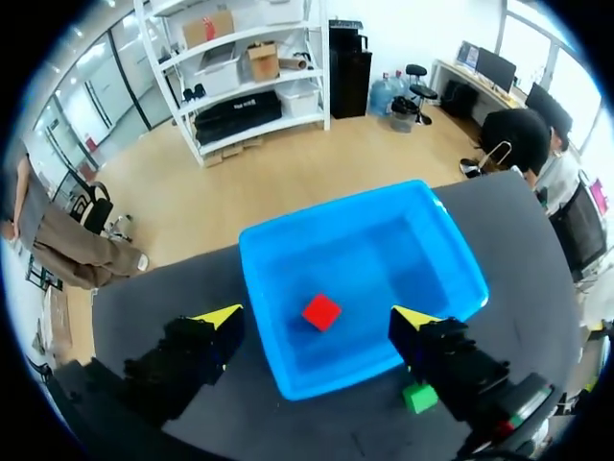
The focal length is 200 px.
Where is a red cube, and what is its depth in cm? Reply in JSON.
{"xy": [321, 311], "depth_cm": 19.1}
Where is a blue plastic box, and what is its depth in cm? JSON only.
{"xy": [279, 270], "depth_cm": 23.9}
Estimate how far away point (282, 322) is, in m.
0.213
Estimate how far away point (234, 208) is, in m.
1.201
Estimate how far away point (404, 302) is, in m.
0.220
